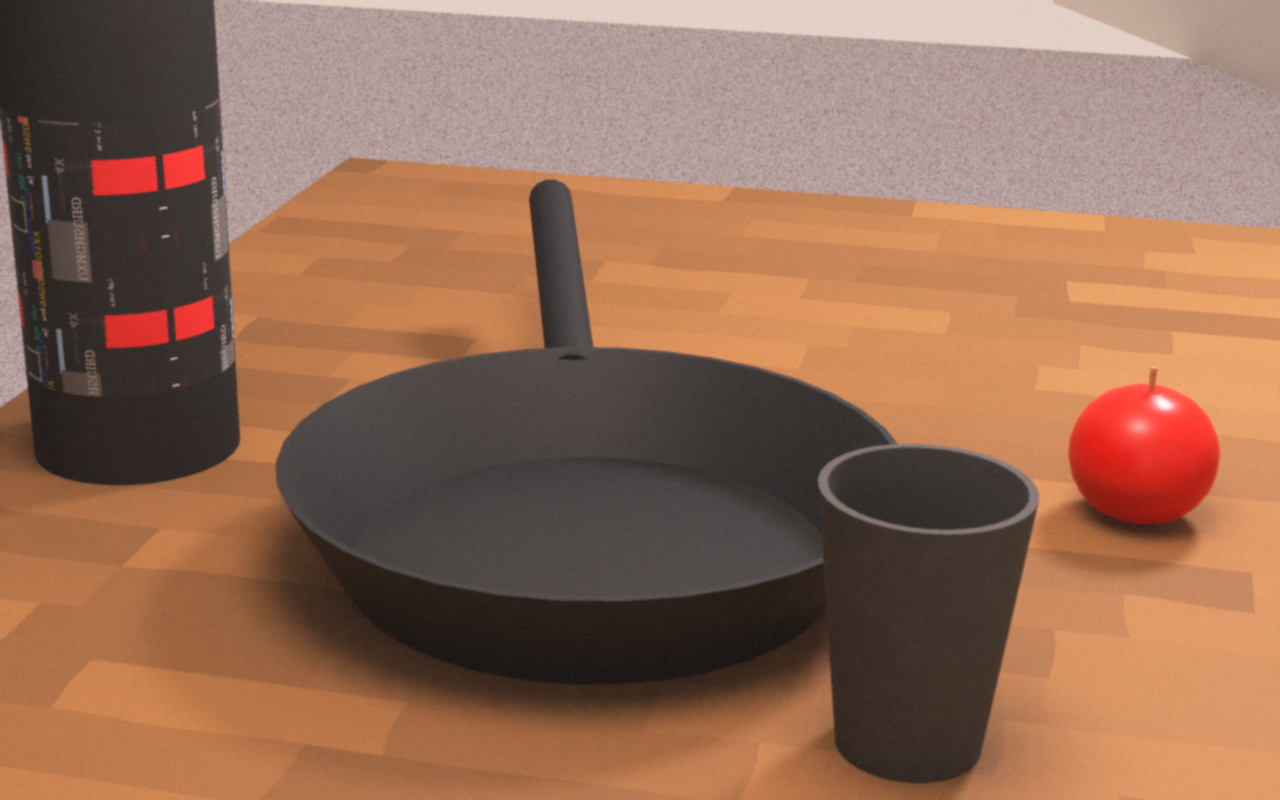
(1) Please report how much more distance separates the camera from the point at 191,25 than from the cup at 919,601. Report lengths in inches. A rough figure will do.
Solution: 7 inches
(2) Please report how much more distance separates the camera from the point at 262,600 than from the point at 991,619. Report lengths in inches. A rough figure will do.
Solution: 5 inches
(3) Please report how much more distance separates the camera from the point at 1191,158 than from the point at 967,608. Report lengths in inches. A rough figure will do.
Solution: 134 inches
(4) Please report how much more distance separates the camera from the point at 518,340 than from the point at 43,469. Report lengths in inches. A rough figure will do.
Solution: 6 inches
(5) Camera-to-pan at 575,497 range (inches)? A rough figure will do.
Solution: 32 inches
